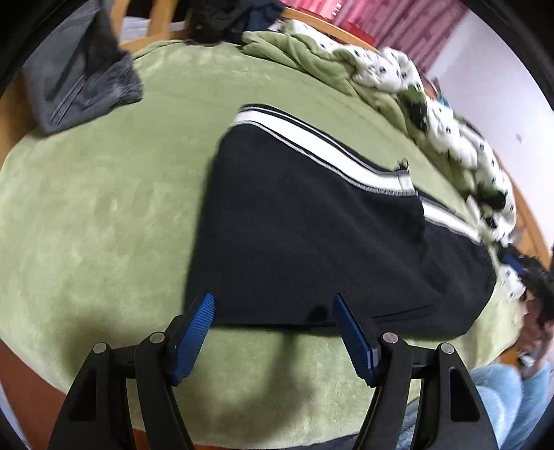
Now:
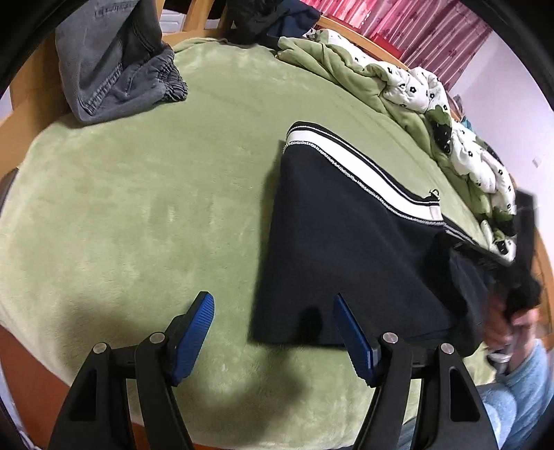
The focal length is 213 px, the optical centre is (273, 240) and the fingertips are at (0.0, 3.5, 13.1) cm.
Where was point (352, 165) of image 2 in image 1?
[303, 139]
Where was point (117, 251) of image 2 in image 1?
[65, 241]
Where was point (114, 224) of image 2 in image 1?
[64, 217]
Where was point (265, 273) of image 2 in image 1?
[197, 253]
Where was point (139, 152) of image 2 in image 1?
[92, 152]
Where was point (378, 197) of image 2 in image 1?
[336, 171]
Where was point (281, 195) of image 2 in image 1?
[216, 175]
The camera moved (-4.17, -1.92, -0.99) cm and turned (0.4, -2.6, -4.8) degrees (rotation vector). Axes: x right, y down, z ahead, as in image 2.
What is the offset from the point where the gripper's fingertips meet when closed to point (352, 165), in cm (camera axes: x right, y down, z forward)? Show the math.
In image 1: (303, 139)
Lens distortion: too large to triangulate
Estimated depth ≈ 23.4 cm
Right of the camera ≈ 9.6 cm
Down from the camera ≈ -9.1 cm
From the fingertips = (right, down, depth) - fingertips = (9.6, -9.1, 23.4) - (0.0, 3.5, 13.1) = (9.6, -12.6, 10.3) cm
Is that point where the fingertips would close? no
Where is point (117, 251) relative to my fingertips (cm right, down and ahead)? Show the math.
In image 1: (65, 241)
Lens distortion: too large to triangulate
Estimated depth ≈ 12.0 cm
Right of the camera ≈ -10.9 cm
Down from the camera ≈ 0.8 cm
From the fingertips = (right, down, depth) - fingertips = (-10.9, 0.8, 12.0) - (0.0, 3.5, 13.1) = (-10.9, -2.7, -1.1) cm
Is that point where the fingertips would close? no
